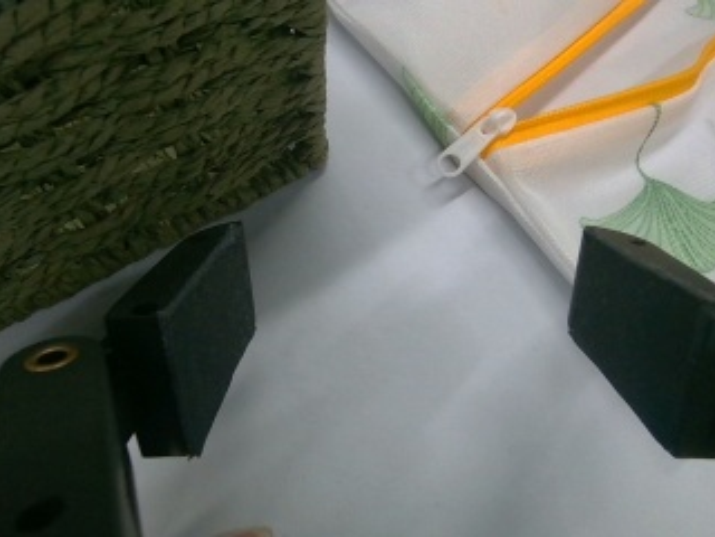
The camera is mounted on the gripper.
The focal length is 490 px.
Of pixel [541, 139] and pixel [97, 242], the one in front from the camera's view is pixel [97, 242].
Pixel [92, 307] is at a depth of 0.123 metres.
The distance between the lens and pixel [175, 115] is 0.097 metres.
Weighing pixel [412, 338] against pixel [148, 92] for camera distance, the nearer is pixel [148, 92].
